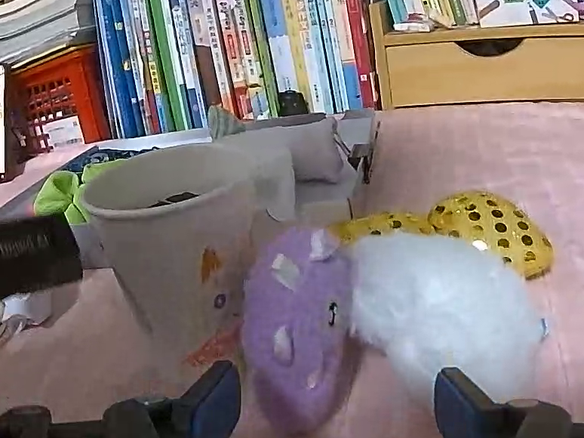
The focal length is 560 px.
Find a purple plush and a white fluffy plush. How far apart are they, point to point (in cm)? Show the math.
Purple plush: pixel (297, 332), depth ~ 17.8 cm
White fluffy plush: pixel (444, 313), depth ~ 19.2 cm
Gap in the image plane ~ 5.0 cm
Depth gap = 19.2 - 17.8 = 1.4 cm
Straight-line distance = sqrt(gap in the image plane**2 + depth gap**2) = sqrt(5.0**2 + 1.4**2) = 5.2 cm
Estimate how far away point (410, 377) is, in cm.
18.6
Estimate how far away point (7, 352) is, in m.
0.272
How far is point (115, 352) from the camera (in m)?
0.262
